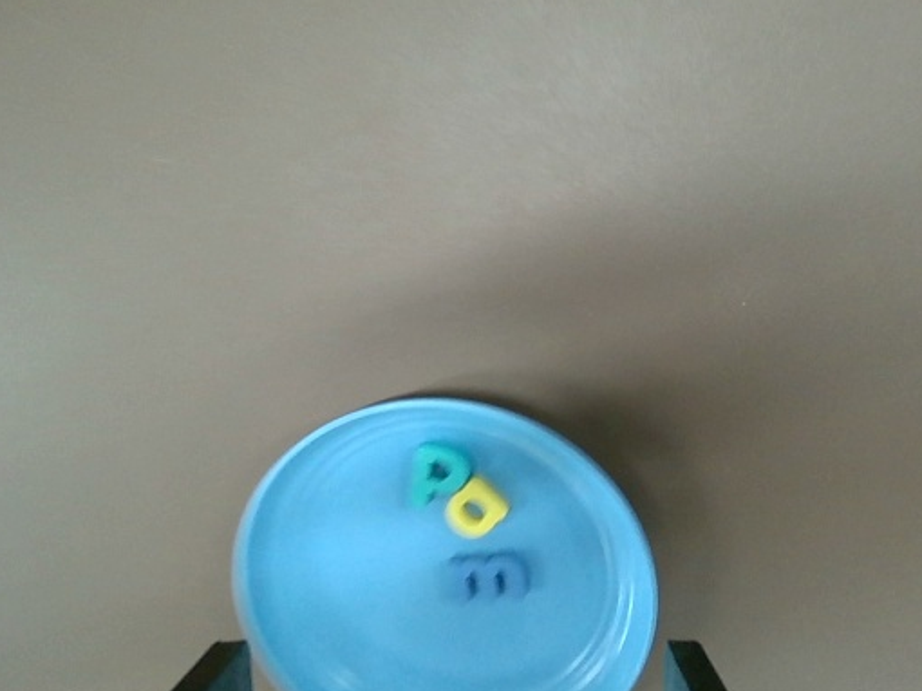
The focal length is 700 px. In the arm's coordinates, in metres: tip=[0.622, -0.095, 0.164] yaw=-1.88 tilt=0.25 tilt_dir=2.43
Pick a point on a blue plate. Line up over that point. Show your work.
Blue plate: at (320, 675)
Spot straight below the gripper: (513, 427)
Gap right in the image ≈ -0.099 m
Gap up in the image ≈ -0.133 m
Image right, in the arm's axes = (cos(yaw), sin(yaw)) = (cos(-1.88), sin(-1.88)) = (-0.304, -0.953)
Image up, in the arm's axes = (-sin(yaw), cos(yaw)) = (0.953, -0.304)
Move = gap right × image right + gap up × image up = -0.099 × (-0.304, -0.953) + (-0.133) × (0.953, -0.304) = (-0.097, 0.135) m
Goal = tip + move = (0.622, -0.095) + (-0.097, 0.135) = (0.525, 0.040) m
Distance to move = √((-0.097)² + 0.135²) = 0.166 m
Lined up before moving (within 0.02 m)? 0.166 ≥ 0.02, so no
